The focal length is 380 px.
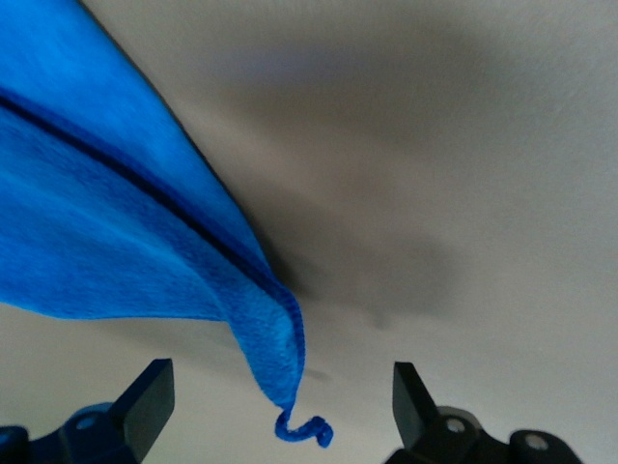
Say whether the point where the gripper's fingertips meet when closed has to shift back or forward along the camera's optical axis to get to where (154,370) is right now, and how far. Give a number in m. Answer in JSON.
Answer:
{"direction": "back", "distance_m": 0.027}

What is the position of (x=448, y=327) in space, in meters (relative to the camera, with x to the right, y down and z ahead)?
(0.067, 0.046, 0.183)

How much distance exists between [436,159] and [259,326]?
104 mm

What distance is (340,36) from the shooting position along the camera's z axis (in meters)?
0.122

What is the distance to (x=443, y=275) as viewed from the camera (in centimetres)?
16.7

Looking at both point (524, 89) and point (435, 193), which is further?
point (435, 193)

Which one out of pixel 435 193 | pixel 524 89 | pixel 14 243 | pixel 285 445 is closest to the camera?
pixel 524 89

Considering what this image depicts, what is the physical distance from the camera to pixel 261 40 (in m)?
0.125

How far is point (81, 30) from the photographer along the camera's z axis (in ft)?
0.412

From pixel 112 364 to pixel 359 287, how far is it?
16.6cm

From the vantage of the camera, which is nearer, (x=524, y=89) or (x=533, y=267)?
(x=524, y=89)

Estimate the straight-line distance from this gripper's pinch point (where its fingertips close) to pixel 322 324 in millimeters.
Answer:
35

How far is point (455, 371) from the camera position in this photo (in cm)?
20.0

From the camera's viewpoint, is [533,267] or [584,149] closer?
[584,149]

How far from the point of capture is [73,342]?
0.223 m

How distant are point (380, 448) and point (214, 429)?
0.113 meters

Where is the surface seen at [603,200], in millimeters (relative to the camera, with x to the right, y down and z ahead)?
(112, -13, 141)

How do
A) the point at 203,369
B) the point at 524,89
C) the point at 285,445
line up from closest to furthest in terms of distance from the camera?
the point at 524,89 → the point at 203,369 → the point at 285,445

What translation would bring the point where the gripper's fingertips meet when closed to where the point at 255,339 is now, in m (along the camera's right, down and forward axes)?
(-0.015, -0.010, 0.010)

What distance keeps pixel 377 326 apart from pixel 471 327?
4.6 centimetres

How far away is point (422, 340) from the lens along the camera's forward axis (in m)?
0.190

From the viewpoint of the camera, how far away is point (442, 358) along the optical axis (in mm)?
195

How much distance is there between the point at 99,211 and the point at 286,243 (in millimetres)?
79

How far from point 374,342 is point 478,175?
0.100 m

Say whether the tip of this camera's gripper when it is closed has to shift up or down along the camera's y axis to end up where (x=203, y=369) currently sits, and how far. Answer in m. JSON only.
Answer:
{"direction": "down", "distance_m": 0.021}

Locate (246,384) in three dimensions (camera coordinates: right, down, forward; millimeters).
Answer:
(-39, 91, 224)

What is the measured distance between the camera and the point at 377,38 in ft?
0.396
